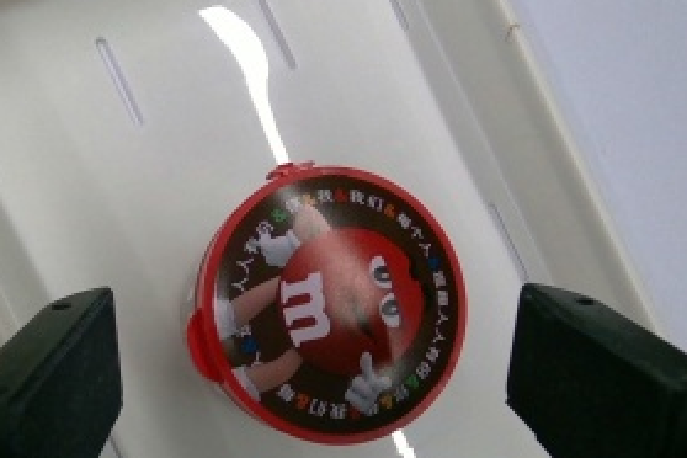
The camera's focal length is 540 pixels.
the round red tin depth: 11.8 centimeters
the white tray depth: 18.7 centimeters
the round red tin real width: 6.4 centimeters
